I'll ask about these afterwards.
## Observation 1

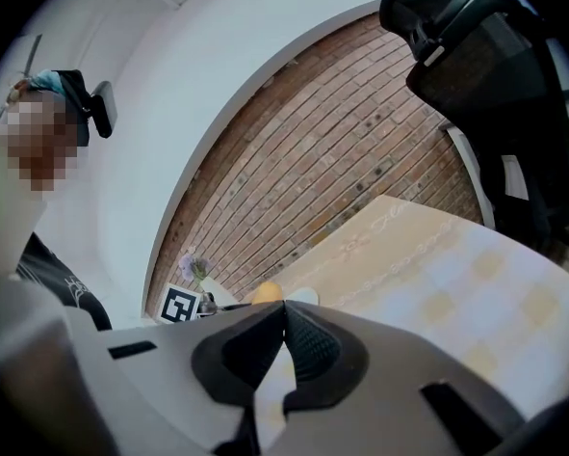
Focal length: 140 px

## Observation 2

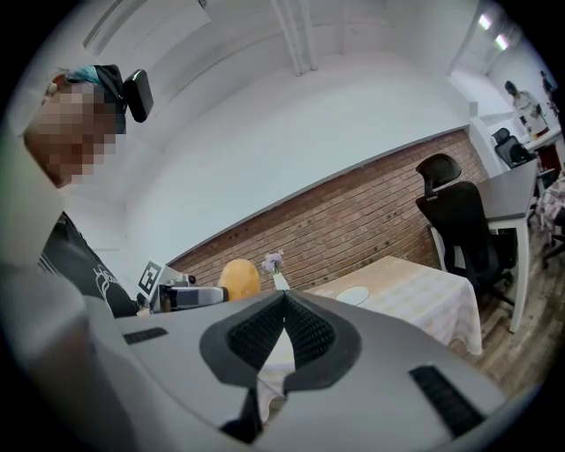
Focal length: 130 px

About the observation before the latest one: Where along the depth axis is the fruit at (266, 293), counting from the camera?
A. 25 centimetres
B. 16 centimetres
A

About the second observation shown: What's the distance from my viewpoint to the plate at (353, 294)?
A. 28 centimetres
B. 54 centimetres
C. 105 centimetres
B

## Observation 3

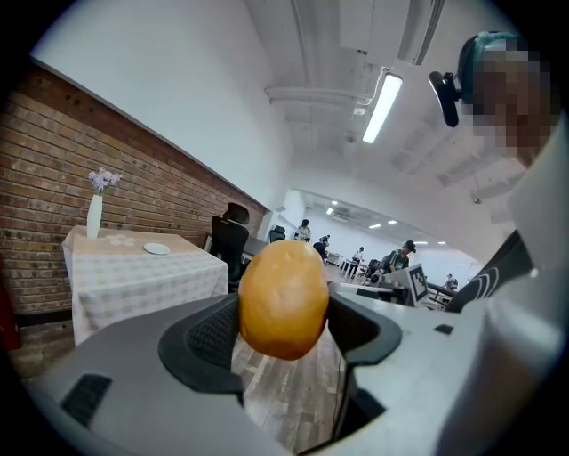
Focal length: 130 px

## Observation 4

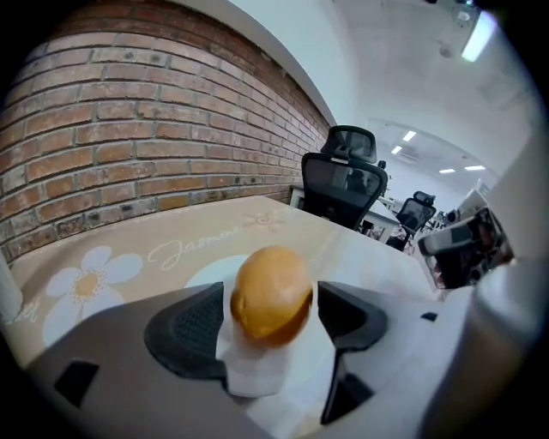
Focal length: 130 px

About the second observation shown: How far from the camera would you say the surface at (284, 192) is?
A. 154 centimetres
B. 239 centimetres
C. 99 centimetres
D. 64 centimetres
C

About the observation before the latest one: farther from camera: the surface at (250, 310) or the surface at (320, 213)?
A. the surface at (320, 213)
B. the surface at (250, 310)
A

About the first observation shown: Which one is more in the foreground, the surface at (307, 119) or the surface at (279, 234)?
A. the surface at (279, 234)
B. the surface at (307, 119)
B

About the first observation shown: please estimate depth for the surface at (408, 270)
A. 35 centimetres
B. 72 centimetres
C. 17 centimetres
C

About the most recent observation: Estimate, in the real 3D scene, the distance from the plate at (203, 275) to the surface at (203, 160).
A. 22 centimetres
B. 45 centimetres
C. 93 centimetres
B

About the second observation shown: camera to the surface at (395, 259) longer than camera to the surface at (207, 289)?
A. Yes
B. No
A

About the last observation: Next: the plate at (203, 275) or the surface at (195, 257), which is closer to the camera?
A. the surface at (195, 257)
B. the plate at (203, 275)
B

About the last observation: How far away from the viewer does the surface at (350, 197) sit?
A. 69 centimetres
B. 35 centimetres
A

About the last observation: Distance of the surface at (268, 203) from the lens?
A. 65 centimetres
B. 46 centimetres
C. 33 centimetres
B

